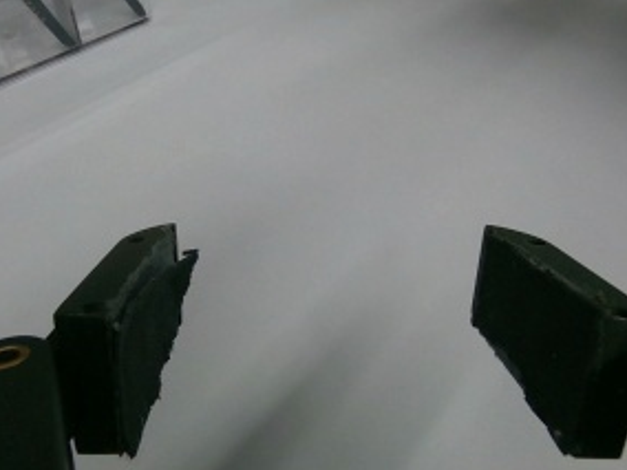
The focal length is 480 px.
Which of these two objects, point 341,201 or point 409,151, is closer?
point 341,201

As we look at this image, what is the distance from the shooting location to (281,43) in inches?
9.82

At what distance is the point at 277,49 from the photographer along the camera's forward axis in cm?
24.6

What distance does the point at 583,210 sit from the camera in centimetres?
21.9

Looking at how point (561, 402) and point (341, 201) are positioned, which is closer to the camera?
point (561, 402)

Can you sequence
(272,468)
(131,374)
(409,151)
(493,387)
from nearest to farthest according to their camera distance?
(131,374) < (272,468) < (493,387) < (409,151)

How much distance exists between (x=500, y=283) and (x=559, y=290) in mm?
17

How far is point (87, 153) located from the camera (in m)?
0.191

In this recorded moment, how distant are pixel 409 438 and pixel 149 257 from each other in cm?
10.8

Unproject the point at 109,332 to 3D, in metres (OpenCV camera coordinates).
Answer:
(-0.029, 0.014, 0.066)

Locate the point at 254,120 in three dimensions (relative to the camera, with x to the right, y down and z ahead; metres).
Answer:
(-0.027, -0.052, 0.216)

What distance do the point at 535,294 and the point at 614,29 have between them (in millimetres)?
304

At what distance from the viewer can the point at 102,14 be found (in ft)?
0.714

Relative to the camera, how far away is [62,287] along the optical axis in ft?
0.519

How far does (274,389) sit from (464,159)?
0.137 meters

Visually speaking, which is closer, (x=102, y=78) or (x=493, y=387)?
(x=493, y=387)

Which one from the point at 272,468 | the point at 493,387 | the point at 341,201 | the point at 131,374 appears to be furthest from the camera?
the point at 341,201

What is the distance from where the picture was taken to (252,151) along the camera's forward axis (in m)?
0.206

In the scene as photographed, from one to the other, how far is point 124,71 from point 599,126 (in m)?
0.240

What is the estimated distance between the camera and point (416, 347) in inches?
6.67

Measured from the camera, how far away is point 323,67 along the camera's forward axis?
24.4 cm

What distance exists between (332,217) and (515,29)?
0.190m

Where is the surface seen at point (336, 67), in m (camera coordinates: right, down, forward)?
(0.012, -0.086, 0.246)
